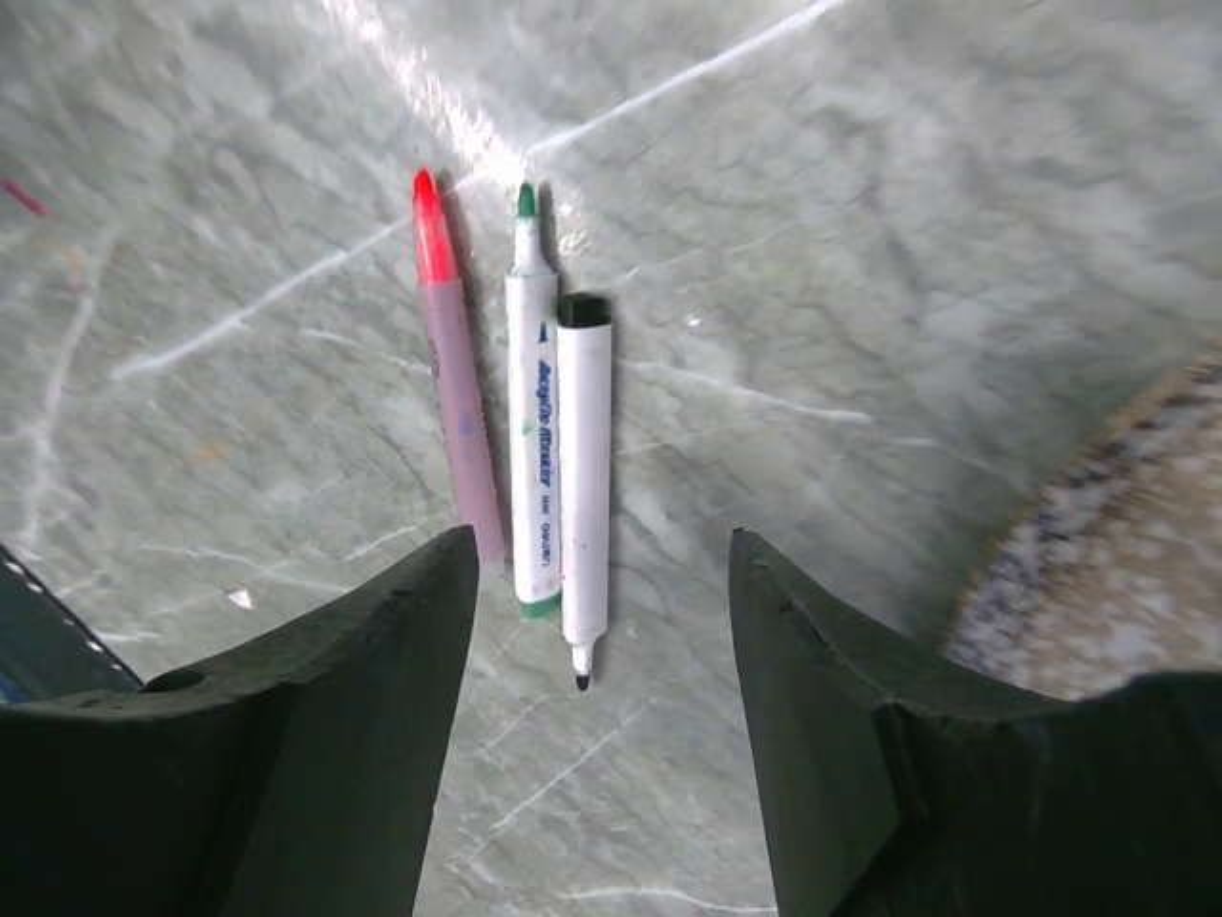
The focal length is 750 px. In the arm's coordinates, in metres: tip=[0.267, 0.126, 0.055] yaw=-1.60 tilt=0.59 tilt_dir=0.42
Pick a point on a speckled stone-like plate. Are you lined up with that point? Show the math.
Speckled stone-like plate: at (1089, 516)
Going straight down, the gripper lands at: (657, 466)
Gap right in the picture ~ 0.094 m
Gap up in the picture ~ 0.005 m (measured in the arm's xy plane; from this camera angle, the point appears below the landing spot)
Picture right, in the arm's axes = (cos(yaw), sin(yaw)) = (cos(-1.60), sin(-1.60)) = (-0.029, -1.000)
Picture up, in the arm's axes = (-sin(yaw), cos(yaw)) = (1.000, -0.029)
Move = gap right * picture right + gap up * picture up = 0.094 * (-0.029, -1.000) + 0.005 * (1.000, -0.029) = (0.002, -0.094) m
New position = tip + move = (0.267, 0.126) + (0.002, -0.094) = (0.269, 0.032) m
Length of the move = sqrt(0.002**2 + (-0.094)**2) = 0.094 m
Lined up (within 0.02 m)? 0.094 >= 0.02, so no
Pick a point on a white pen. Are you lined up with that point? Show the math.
White pen: at (533, 440)
Going straight down, the gripper lands at: (657, 466)
Gap right in the picture ~ -0.028 m
Gap up in the picture ~ 0.008 m
Picture right, in the arm's axes = (cos(yaw), sin(yaw)) = (cos(-1.60), sin(-1.60)) = (-0.029, -1.000)
Picture up, in the arm's axes = (-sin(yaw), cos(yaw)) = (1.000, -0.029)
Move = gap right * picture right + gap up * picture up = -0.028 * (-0.029, -1.000) + 0.008 * (1.000, -0.029) = (0.009, 0.028) m
New position = tip + move = (0.267, 0.126) + (0.009, 0.028) = (0.276, 0.154) m
Length of the move = sqrt(0.009**2 + 0.028**2) = 0.029 m
Lined up (within 0.02 m)? 0.029 >= 0.02, so no
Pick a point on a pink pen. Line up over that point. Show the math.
Pink pen: at (457, 383)
Going straight down, the gripper lands at: (657, 466)
Gap right in the picture ~ -0.051 m
Gap up in the picture ~ 0.021 m
Picture right, in the arm's axes = (cos(yaw), sin(yaw)) = (cos(-1.60), sin(-1.60)) = (-0.029, -1.000)
Picture up, in the arm's axes = (-sin(yaw), cos(yaw)) = (1.000, -0.029)
Move = gap right * picture right + gap up * picture up = -0.051 * (-0.029, -1.000) + 0.021 * (1.000, -0.029) = (0.022, 0.050) m
New position = tip + move = (0.267, 0.126) + (0.022, 0.050) = (0.289, 0.176) m
Length of the move = sqrt(0.022**2 + 0.050**2) = 0.055 m
Lined up before the move (within 0.02 m)? 0.055 >= 0.02, so no
